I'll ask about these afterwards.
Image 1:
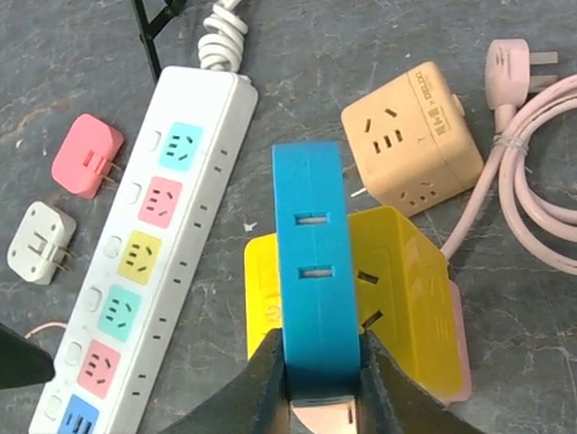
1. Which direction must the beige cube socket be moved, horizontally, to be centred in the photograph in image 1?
left
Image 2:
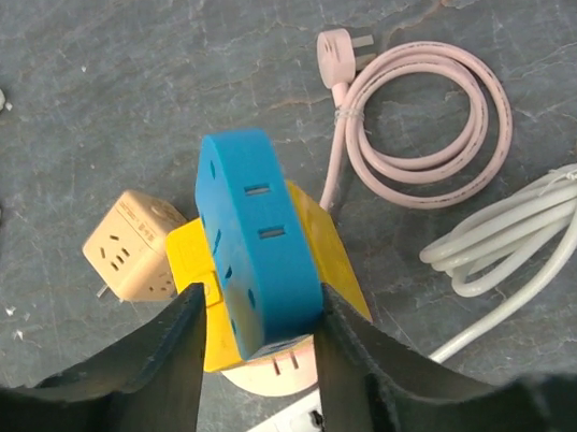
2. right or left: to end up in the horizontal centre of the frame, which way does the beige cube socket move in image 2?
right
